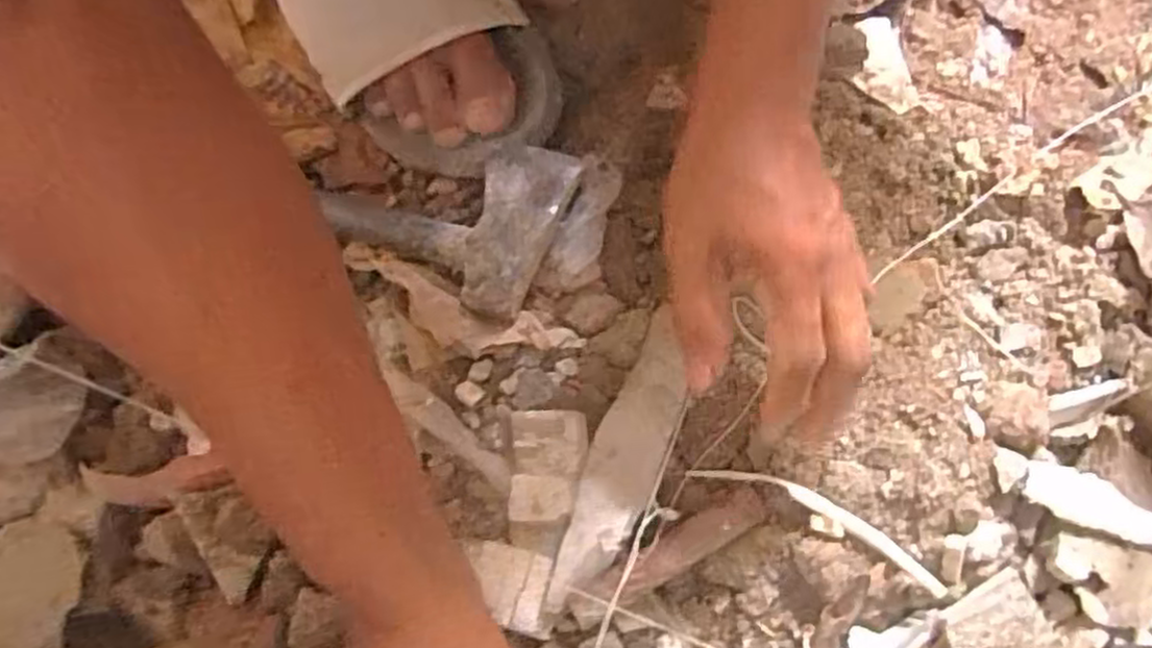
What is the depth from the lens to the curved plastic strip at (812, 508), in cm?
38.1
